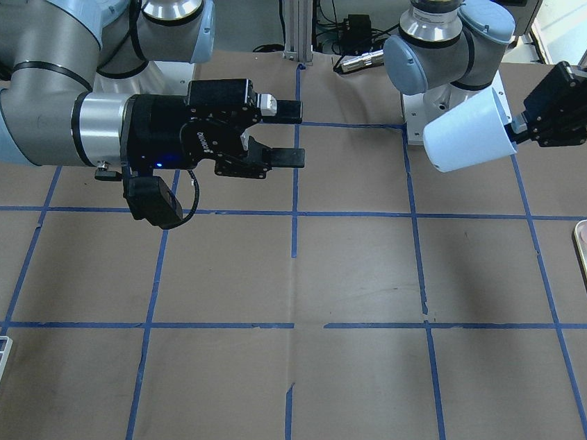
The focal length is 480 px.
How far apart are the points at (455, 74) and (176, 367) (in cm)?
75.0
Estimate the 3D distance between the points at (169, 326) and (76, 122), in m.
0.45
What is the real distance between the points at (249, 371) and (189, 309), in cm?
16.1
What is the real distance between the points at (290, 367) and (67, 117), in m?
0.52
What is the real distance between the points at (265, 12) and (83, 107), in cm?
213.0
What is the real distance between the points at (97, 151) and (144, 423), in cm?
47.0
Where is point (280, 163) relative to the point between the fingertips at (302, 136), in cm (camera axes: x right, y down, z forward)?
-2.7, 2.1, 3.9
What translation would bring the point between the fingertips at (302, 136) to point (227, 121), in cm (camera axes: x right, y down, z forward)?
-7.2, -0.7, -3.1
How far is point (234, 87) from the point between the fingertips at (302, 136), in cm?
9.4
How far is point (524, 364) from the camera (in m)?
0.83
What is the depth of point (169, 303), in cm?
86.3
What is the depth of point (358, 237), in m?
0.95
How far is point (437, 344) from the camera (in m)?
0.85
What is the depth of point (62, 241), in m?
0.91
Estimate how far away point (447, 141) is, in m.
0.52
